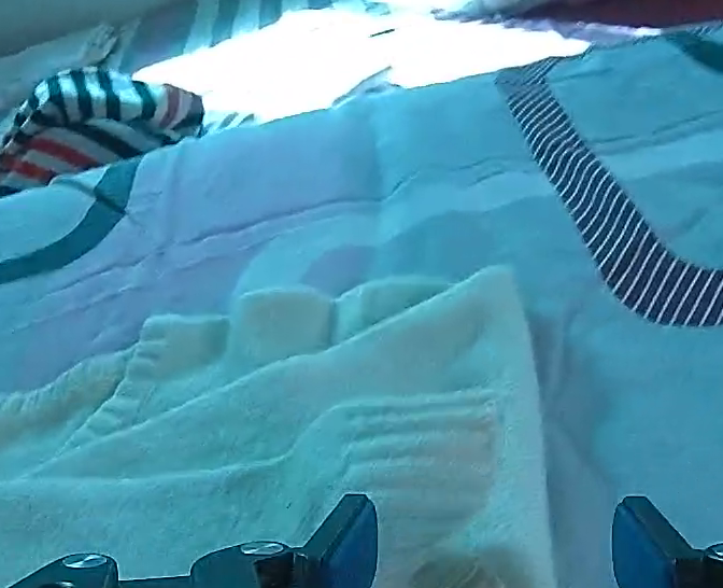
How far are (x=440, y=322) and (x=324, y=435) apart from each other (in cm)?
5.9

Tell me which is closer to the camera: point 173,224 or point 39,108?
point 173,224

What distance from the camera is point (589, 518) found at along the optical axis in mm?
204

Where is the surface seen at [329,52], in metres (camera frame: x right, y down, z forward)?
(-0.058, -0.381, 1.237)

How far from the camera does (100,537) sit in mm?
222

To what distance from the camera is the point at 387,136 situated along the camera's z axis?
39.9 cm

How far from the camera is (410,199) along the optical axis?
34.7cm

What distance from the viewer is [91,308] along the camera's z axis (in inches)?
13.61

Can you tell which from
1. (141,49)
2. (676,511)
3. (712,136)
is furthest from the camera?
(141,49)

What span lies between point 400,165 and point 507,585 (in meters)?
0.237

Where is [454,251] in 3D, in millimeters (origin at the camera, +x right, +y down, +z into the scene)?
(36, -17, 311)

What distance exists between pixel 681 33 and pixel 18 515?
0.419m

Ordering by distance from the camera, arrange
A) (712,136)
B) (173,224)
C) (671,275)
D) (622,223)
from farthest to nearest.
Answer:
1. (173,224)
2. (712,136)
3. (622,223)
4. (671,275)

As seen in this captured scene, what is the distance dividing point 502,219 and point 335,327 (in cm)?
8.7

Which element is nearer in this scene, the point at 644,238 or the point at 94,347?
the point at 644,238

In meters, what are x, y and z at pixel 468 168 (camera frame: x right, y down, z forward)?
(0.047, -0.056, 0.356)

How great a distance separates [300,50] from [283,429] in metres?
1.123

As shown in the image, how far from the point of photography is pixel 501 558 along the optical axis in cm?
17.6

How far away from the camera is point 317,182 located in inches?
14.95

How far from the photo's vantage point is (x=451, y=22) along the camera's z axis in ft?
4.083

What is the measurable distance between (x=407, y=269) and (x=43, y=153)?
2.346ft

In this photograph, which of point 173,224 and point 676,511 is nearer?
point 676,511

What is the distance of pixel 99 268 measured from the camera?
371 millimetres
